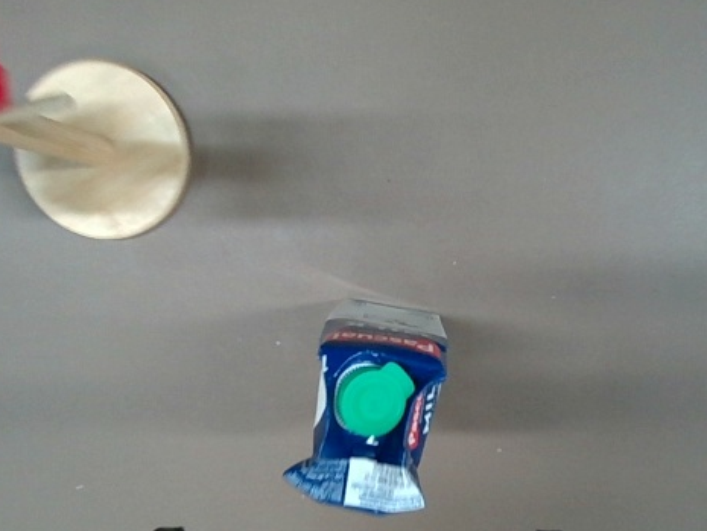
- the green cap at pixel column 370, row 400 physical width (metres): 0.03
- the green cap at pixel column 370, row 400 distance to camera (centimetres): 26
